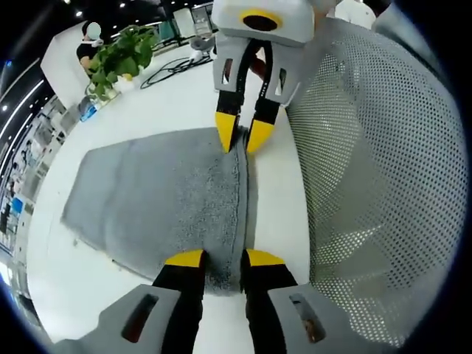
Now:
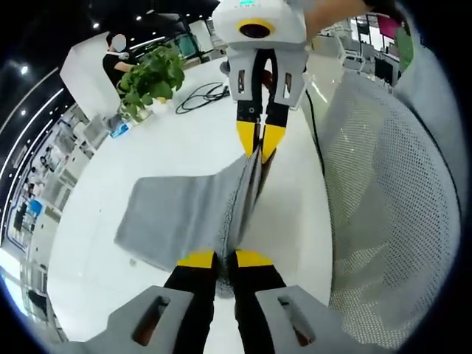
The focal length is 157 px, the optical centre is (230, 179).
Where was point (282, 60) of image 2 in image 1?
moved
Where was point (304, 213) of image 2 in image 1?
[262, 174]
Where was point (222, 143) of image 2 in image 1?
[173, 106]
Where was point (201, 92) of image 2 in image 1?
[168, 67]
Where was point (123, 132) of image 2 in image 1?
[92, 115]
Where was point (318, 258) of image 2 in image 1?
[286, 241]
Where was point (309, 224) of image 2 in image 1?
[270, 189]
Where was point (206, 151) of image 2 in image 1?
[155, 116]
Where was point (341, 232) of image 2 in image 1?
[322, 202]
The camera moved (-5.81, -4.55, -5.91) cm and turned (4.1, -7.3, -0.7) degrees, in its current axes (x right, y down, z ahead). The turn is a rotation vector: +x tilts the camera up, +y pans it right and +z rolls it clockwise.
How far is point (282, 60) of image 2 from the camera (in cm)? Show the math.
Match in image 1: it moved, so can't triangulate
Depth ≈ 11.4 cm
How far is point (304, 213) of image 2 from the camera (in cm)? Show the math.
Match in image 1: (262, 174)
Lens distortion: too large to triangulate
Depth ≈ 21.7 cm
